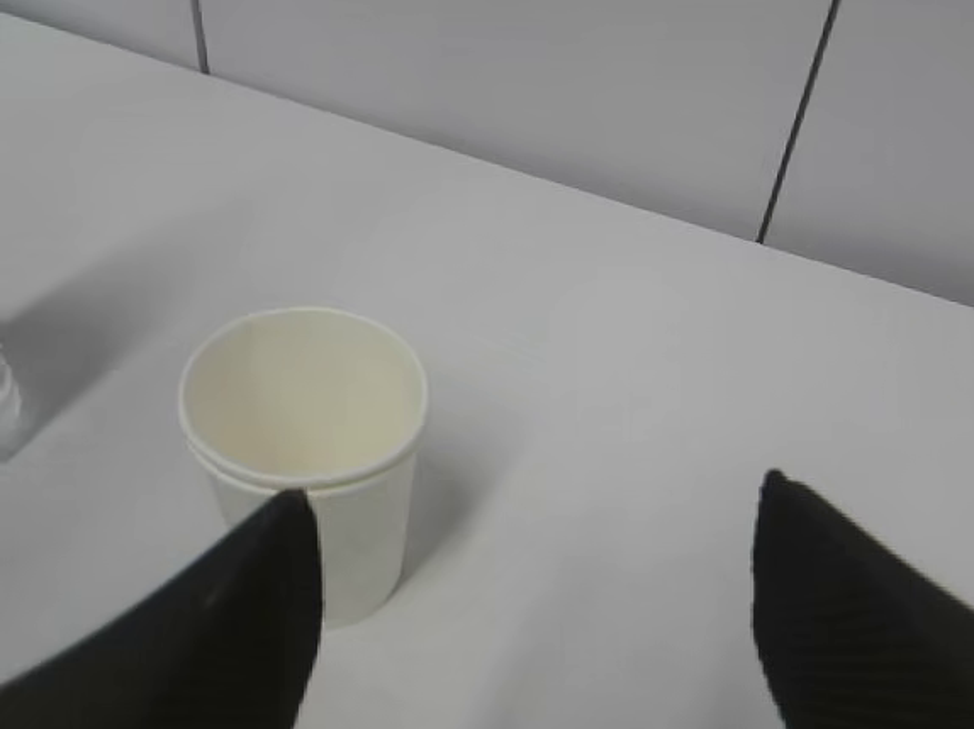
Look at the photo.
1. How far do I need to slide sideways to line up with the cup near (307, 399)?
Approximately 3.0 in to the left.
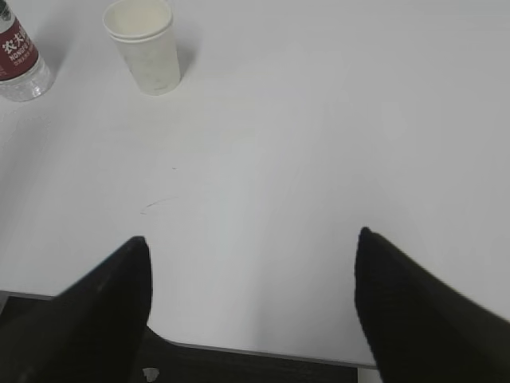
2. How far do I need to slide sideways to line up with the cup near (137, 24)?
Approximately 4.9 in to the left.
